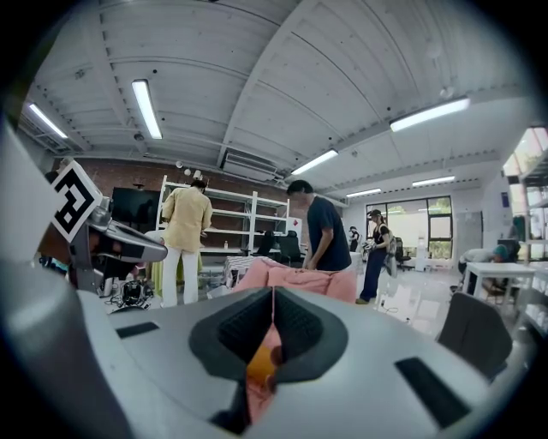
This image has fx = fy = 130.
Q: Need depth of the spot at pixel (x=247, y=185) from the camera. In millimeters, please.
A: It's 3510 millimeters away.
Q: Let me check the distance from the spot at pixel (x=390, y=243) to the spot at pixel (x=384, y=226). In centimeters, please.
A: Just about 28.6 centimeters.
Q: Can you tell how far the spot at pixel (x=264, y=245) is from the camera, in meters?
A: It's 2.714 meters away.
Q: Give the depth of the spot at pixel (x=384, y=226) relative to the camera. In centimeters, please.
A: Roughly 179.3 centimeters from the viewpoint.
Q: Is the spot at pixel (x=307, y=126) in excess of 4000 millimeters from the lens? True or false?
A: False
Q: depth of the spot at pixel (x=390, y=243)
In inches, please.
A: 66.7 inches from the camera.
